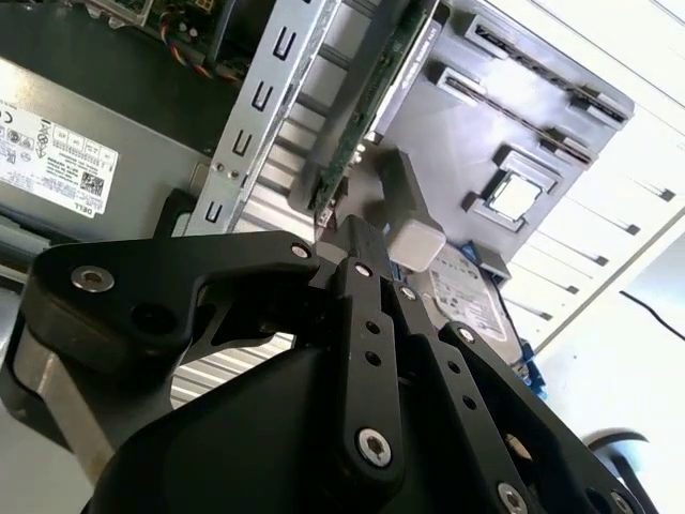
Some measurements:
Please tell me the depth of the surface at (535, 32) as seen from the camera. Report lengths in centimetres.
=> 30.7
Can you estimate how far the surface at (40, 341) is from the surface at (503, 315)? Report lengths in centimetres.
=> 32.2
Camera-to-surface at (131, 343) range? Report lengths in centimetres.
=> 6.4
Range to the surface at (99, 167)? Report lengths in centimetres.
=> 20.5
Would you say the surface at (503, 315) sits under 44 centimeters away from the camera?
=> Yes
how far away is the surface at (150, 75) from the surface at (99, 167)
Report lengths in centimetres.
=> 7.3
How far from the camera would you say the surface at (76, 295) is? Report lengths in centimetres.
=> 6.7
What distance separates the surface at (150, 75) from the camera? Report lengths in centimetres.
=> 24.4
